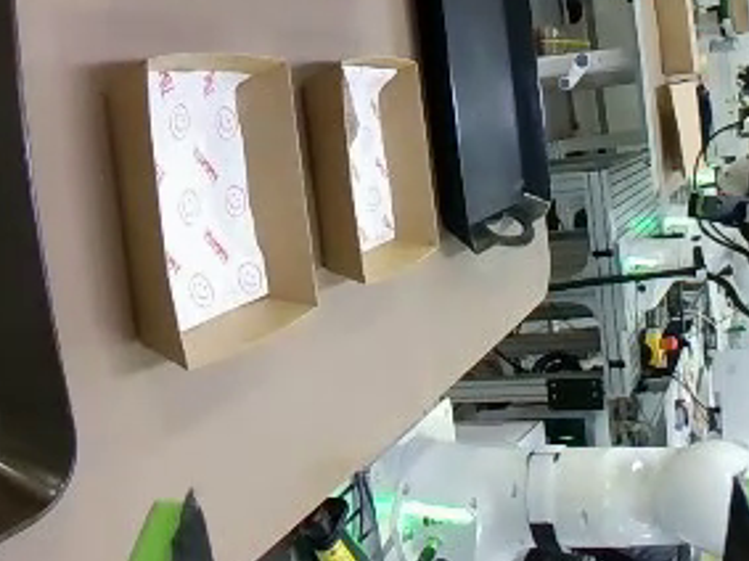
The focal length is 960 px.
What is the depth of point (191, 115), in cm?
48.3
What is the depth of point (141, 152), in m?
0.418
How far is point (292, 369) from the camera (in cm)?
55.8
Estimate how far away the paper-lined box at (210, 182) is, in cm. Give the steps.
Actual span ~ 15.6 cm
Edges: (196, 55), (230, 352)
Apparent span = sqrt((230 - 196)**2 + (352 - 55)**2) = 299 px
Distance from the camera = focal length * actual span / apparent span = 960 * 15.6 / 299 = 50.1 cm
